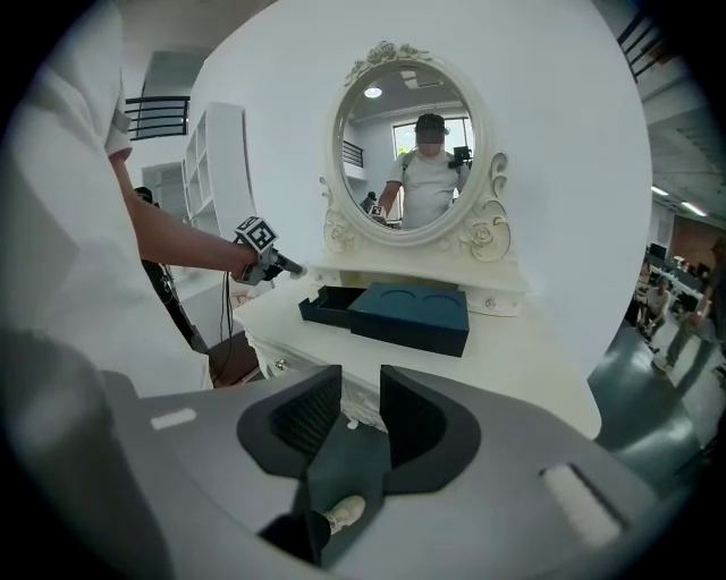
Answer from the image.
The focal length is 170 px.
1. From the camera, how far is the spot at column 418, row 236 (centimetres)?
~52.1 centimetres
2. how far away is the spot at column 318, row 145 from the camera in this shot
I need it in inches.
~23.0 inches
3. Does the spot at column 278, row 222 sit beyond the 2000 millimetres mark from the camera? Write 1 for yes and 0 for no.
0
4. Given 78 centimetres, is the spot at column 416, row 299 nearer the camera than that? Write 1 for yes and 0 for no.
1
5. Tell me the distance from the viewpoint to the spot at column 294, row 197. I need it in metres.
~0.773 metres
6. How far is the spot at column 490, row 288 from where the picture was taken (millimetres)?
~366 millimetres
